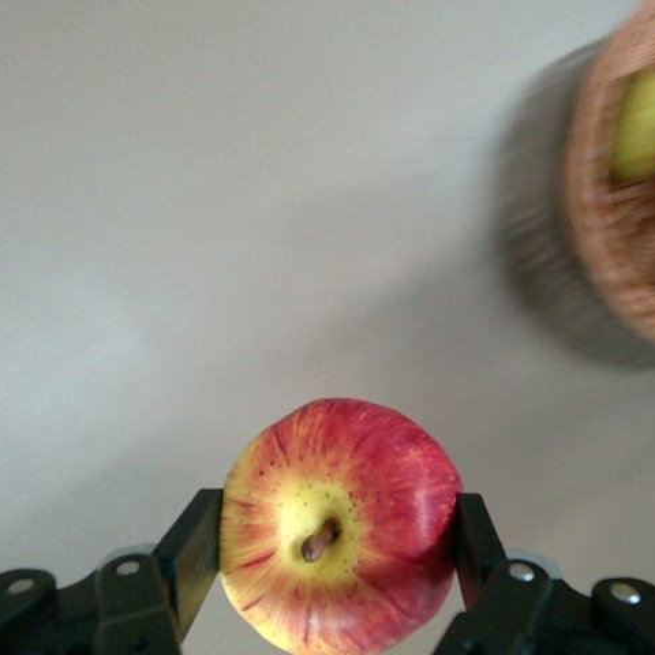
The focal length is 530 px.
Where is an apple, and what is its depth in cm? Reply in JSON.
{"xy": [336, 521], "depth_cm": 13.7}
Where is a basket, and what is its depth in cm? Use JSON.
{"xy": [628, 246], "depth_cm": 36.1}
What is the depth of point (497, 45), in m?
0.361
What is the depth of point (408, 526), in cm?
13.2
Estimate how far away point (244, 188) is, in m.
0.341
